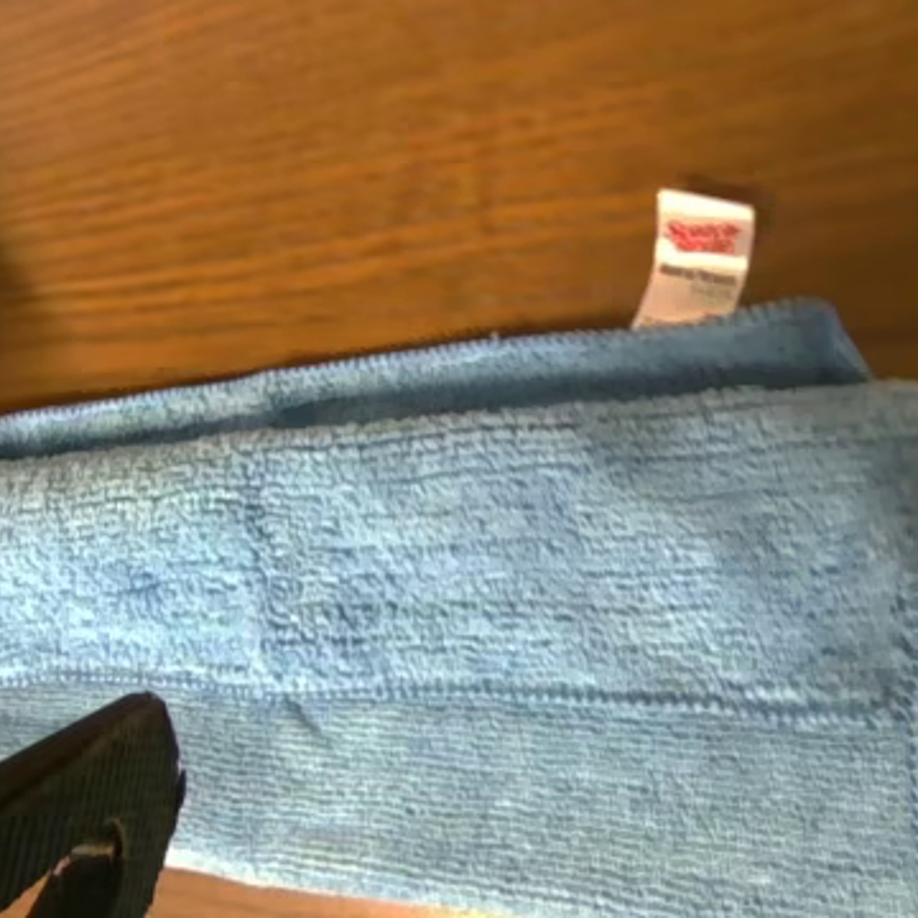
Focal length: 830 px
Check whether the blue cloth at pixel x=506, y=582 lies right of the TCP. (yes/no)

No

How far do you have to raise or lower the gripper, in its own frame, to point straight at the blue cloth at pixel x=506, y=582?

Down: 2.4 centimeters

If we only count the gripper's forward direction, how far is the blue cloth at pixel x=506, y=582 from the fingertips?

7.3 centimeters

